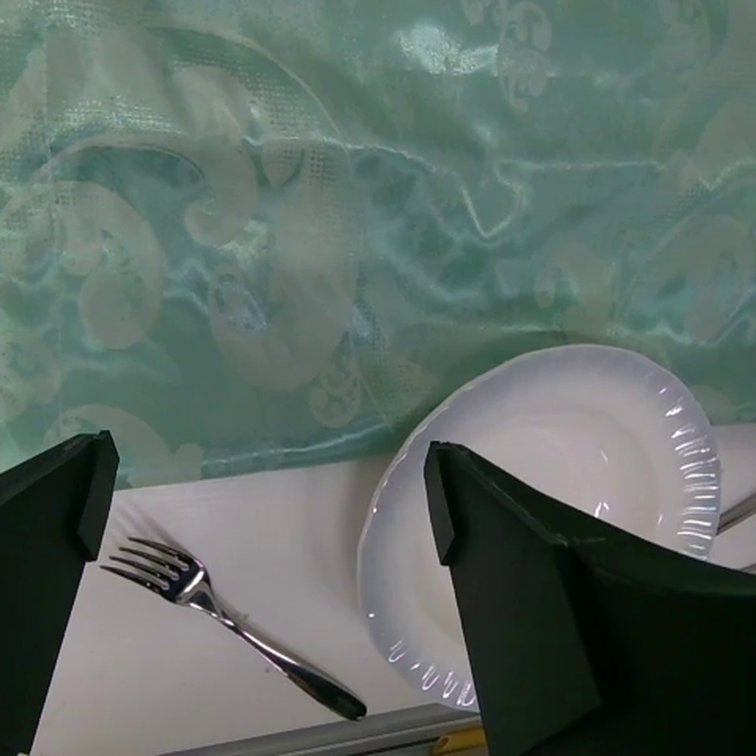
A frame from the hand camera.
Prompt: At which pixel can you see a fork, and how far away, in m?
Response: [214, 610], 0.32 meters

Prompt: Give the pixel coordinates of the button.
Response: No button in view.

